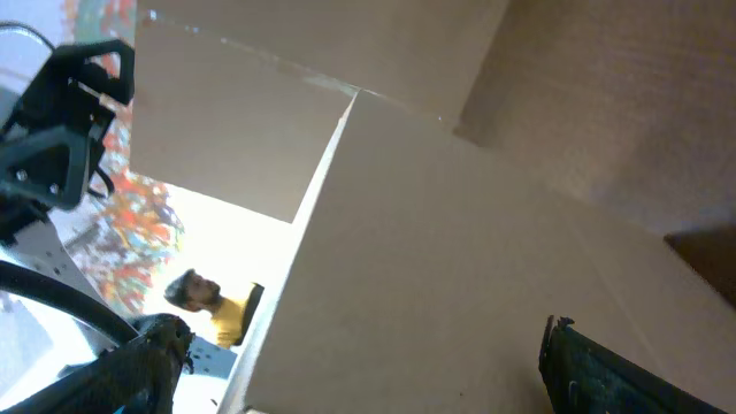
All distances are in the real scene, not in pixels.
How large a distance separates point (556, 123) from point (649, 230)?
204 millimetres

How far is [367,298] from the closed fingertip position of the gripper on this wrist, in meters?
0.011

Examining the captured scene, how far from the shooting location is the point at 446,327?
0.101 meters

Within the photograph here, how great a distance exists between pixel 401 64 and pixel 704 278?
2.377 feet

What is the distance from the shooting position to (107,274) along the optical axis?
341.8cm

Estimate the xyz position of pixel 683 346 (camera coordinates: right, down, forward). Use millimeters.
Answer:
(128, 56, 148)

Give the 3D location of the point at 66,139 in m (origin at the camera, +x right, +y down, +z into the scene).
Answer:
(-0.241, -0.053, 0.298)

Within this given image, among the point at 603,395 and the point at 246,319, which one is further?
the point at 246,319

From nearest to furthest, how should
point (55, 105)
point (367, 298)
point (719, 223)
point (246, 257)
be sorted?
1. point (367, 298)
2. point (719, 223)
3. point (55, 105)
4. point (246, 257)

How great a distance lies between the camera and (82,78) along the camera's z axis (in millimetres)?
330

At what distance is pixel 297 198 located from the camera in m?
0.994

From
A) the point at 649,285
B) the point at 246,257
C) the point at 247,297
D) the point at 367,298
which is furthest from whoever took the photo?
the point at 246,257

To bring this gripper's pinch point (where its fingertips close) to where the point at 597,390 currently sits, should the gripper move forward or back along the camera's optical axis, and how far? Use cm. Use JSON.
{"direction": "back", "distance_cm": 2.1}

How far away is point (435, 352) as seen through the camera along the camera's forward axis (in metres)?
0.092

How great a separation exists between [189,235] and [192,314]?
1.513 meters

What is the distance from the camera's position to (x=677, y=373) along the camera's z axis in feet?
0.429

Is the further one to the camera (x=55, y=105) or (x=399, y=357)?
(x=55, y=105)

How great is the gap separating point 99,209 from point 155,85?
2.868 meters

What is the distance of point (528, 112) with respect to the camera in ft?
1.676

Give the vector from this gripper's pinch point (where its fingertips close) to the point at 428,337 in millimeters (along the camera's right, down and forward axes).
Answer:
(16, -1, 0)

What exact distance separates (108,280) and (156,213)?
0.953 m

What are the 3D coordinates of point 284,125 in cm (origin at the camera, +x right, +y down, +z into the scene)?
(-19.5, -19.5, 91.0)

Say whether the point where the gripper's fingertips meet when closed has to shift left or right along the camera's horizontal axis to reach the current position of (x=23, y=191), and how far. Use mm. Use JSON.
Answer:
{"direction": "left", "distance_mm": 264}

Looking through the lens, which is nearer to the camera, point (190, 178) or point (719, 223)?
point (719, 223)

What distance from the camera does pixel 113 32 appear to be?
95.65 inches

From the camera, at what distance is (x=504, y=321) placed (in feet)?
0.366

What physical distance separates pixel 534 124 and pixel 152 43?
83.0cm
